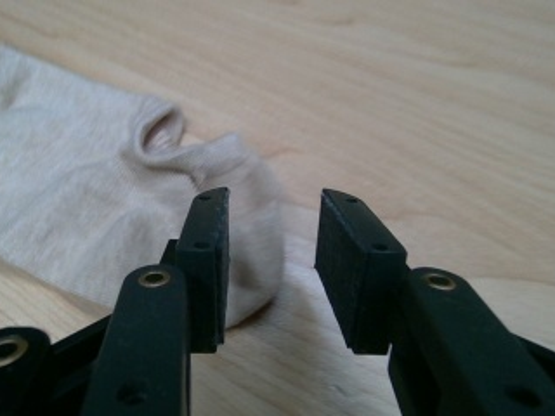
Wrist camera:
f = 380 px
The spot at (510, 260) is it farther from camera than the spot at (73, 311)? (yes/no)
Yes
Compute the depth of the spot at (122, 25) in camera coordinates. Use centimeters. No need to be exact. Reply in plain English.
The depth is 19 cm.
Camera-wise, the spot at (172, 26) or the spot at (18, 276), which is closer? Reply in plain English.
Closer: the spot at (18, 276)
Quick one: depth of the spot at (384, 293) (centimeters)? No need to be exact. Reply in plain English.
About 7 cm from the camera.
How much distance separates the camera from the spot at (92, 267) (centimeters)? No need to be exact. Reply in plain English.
It's roughly 10 cm from the lens.
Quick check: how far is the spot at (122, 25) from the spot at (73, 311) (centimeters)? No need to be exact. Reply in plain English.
Around 15 cm, point to point.
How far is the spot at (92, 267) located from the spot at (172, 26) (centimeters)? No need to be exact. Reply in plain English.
Estimated: 14 cm.
